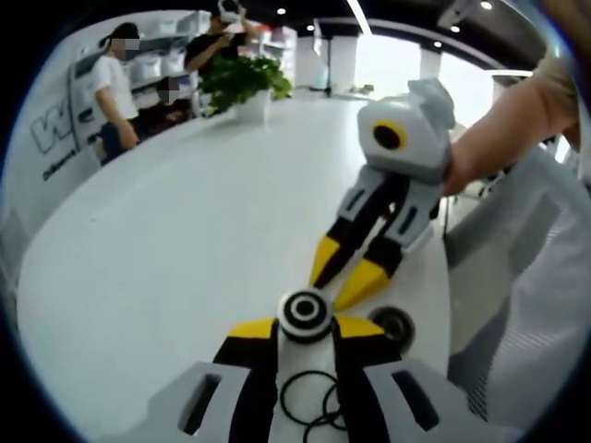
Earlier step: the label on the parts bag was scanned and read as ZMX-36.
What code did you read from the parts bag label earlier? The parts bag label read ZMX-36.
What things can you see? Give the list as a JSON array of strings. ["white table", "grippers with yellow tips", "round ring-shaped part", "dark round part", "thin black loops", "green plant in a white pot", "people", "shelves", "windows", "ceiling lights"]
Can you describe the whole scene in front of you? A large white table fills most of the view, with yellow-tipped grippers meeting around a round ring-shaped part near the front. A person's arm reaches in from the right behind the second gripper. Farther back there is a leafy green plant in a white pot, with people standing near shelves on the left and bright windows beyond.
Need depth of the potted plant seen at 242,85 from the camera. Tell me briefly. About 20.5 inches.
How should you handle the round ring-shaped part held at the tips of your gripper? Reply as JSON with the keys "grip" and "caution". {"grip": "Hold it by its outer rim with even, gentle pressure from both fingertips", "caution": "Keep it steady and avoid bumping it against the other gripper"}
